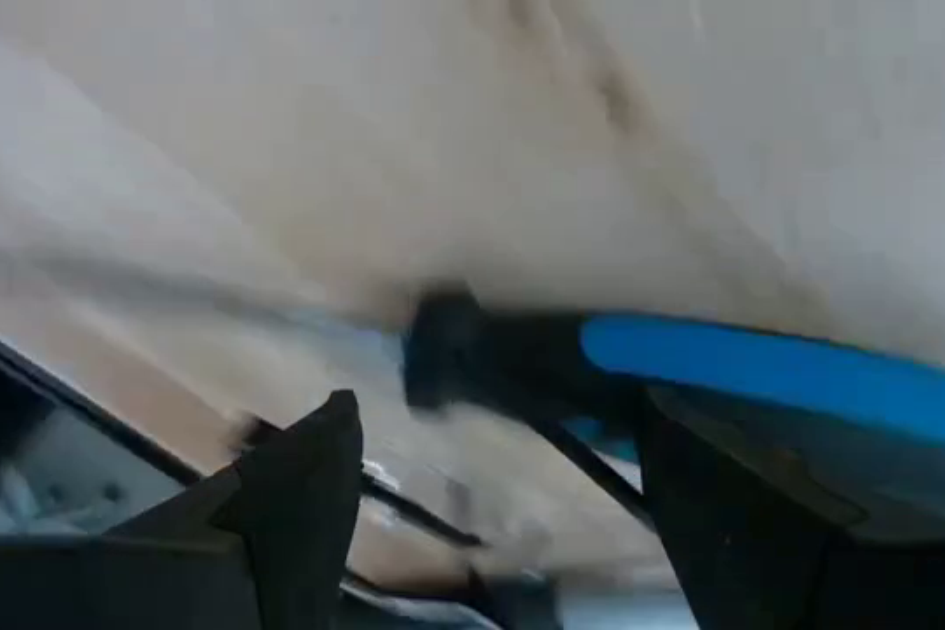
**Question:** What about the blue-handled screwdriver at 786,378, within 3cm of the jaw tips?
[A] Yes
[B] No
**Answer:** [B] No

